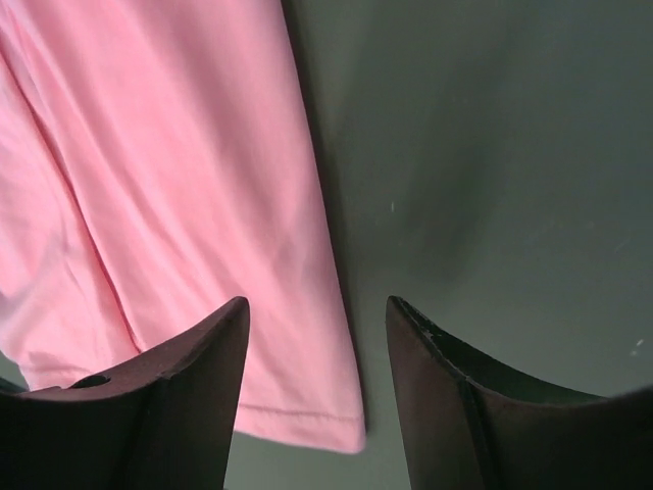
[INFO] the shirt @ (185, 174) depth (from camera) (inches): 6.7
[INFO] more remote of point (399, 397) and point (372, 394): point (372, 394)
[INFO] point (390, 231) depth (inches): 6.4
[INFO] distance to point (299, 206) minus distance to point (146, 432) (inches): 4.0
[INFO] camera depth of point (367, 120) (inches): 5.7
[INFO] point (198, 82) distance from viewpoint (inches): 5.9
